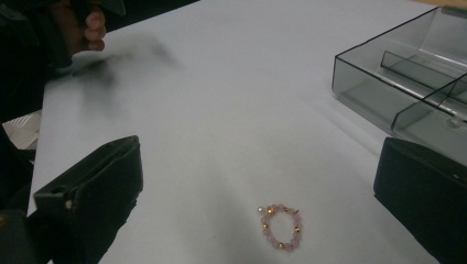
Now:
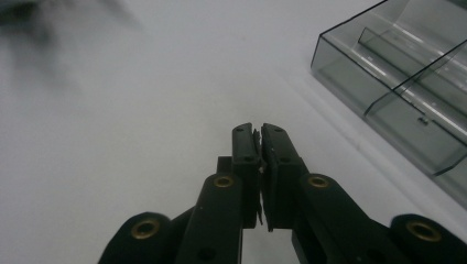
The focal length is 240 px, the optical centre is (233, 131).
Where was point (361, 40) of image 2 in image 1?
[385, 63]
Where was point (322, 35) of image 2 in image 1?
[337, 56]
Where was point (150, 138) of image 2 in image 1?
[180, 154]
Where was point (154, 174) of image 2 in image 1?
[180, 185]
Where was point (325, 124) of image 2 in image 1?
[350, 141]
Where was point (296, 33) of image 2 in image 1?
[320, 65]
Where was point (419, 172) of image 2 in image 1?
hidden
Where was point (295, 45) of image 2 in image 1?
[319, 74]
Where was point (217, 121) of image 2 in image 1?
[241, 140]
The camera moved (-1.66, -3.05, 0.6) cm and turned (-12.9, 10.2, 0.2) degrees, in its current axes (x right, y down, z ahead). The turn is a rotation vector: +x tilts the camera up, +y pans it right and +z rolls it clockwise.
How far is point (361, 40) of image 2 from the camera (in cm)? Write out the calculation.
In image 1: (385, 63)
Lens distortion: small
Without the rotation = (385, 63) rotated by (12.9, -10.2, -0.2) degrees = (341, 9)
Parallax in y = 9 − 40 = -31 px
Pixels from centre = 9 − 131 = -122 px
Depth = (focal length × move down − pixels from centre × move ahead) / parallax = (240 × (-3.05) − (-122) × 0.6) / (-31) = (-732 − (-73.2)) / (-31) = -658.8 / (-31) = 21.3 cm
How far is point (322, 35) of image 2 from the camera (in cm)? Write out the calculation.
In image 1: (337, 56)
Lens distortion: small
Without the rotation = (337, 56) rotated by (12.9, -10.2, -0.2) degrees = (297, -2)
Parallax in y = -2 − 35 = -37 px
Pixels from centre = -2 − 131 = -133 px
Depth = (focal length × move down − pixels from centre × move ahead) / parallax = (240 × (-3.05) − (-133) × 0.6) / (-37) = (-732 − (-79.8)) / (-37) = -652.2 / (-37) = 17.6 cm
